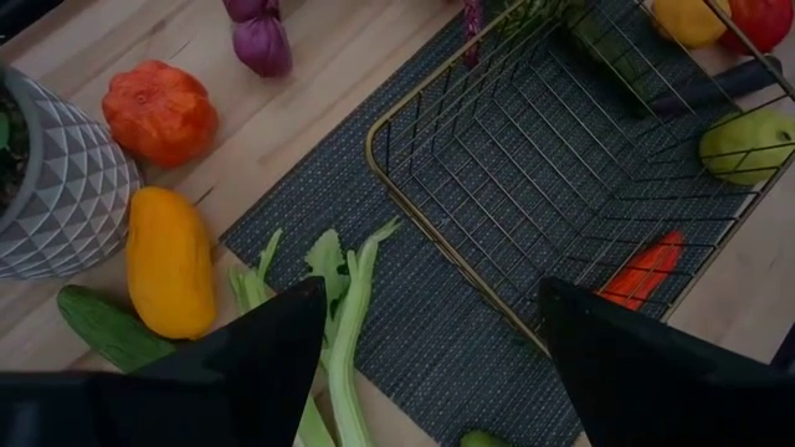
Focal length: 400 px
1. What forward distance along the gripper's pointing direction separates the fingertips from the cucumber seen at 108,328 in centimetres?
15.1
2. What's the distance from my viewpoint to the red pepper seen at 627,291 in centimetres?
36.3
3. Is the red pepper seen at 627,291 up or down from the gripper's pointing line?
down
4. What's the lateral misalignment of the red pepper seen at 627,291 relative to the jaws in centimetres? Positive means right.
19.6
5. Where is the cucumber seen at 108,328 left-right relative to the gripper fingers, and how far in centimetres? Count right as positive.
-22.4
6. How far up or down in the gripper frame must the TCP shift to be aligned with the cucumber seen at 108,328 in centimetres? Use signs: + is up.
-11.3
